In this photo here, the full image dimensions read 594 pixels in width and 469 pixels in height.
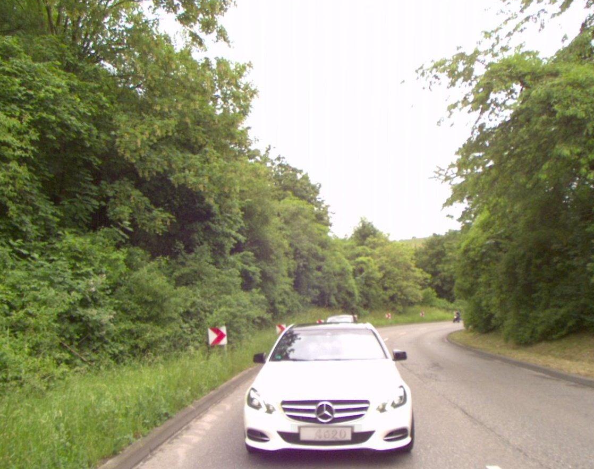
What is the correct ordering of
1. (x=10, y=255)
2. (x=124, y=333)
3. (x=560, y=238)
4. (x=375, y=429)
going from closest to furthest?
1. (x=375, y=429)
2. (x=10, y=255)
3. (x=124, y=333)
4. (x=560, y=238)

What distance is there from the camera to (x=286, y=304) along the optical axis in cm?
3212

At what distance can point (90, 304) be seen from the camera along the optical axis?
10.0 meters

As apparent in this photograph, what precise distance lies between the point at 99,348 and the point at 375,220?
55.8 m

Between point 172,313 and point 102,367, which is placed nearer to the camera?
point 102,367

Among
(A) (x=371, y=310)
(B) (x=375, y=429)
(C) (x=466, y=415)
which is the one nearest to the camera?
(B) (x=375, y=429)

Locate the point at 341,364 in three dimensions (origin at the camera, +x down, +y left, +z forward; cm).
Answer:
(193, -65, 697)

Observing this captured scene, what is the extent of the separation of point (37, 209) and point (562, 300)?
614 inches

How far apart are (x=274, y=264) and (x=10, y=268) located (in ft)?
57.2

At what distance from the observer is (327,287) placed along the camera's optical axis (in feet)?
141

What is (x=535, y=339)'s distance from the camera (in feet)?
56.2

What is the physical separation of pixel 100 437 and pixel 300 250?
2994 cm

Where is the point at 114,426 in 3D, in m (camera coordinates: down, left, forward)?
(2.15, 2.07, 5.16)

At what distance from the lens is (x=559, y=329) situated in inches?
640

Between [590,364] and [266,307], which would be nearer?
[590,364]

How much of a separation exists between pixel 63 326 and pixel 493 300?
1966cm

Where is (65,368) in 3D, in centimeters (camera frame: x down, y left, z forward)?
(267, 460, 928)

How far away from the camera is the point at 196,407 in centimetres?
787

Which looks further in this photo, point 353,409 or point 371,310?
point 371,310

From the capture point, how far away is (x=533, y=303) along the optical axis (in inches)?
720

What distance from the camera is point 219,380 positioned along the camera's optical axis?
10.1m

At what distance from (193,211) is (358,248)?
35783 mm

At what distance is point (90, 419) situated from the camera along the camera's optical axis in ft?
15.5
